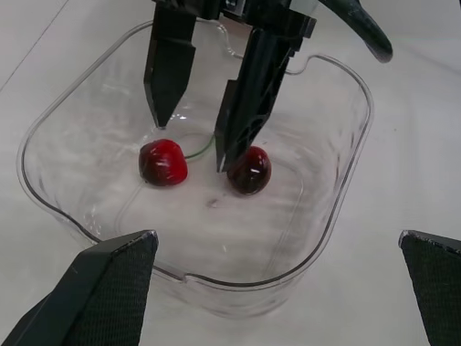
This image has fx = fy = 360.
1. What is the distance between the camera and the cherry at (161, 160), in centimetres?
About 23.4 cm
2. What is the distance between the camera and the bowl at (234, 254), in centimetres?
About 23.2 cm
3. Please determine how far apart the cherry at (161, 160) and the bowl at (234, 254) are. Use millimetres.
About 77 mm
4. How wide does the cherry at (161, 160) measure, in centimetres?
About 3.1 cm
